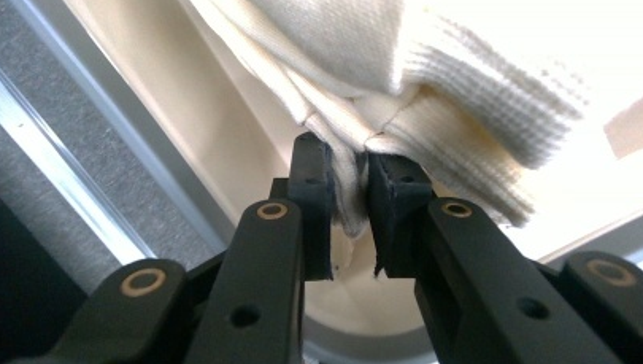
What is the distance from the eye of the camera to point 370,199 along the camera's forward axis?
99 millimetres

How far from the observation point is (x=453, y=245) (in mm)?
65

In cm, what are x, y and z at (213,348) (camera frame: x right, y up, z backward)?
(-1.5, -2.3, -4.7)

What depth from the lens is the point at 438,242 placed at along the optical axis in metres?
0.070

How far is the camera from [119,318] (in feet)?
0.168

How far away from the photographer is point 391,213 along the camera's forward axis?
8.2cm

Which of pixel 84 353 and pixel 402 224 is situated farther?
pixel 402 224

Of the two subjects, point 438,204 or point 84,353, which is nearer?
point 84,353

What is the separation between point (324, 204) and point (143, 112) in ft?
0.213

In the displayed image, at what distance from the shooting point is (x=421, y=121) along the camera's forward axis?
82 mm

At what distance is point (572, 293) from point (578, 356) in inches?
0.77

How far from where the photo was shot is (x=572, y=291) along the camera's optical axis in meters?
0.061

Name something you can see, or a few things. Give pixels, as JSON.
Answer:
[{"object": "cream cloth", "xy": [434, 86]}]

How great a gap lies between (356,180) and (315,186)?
0.079 feet

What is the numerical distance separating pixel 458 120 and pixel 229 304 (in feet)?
0.207

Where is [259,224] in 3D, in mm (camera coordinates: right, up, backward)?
(-13, -9, -72)

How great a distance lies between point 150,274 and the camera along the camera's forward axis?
60 millimetres
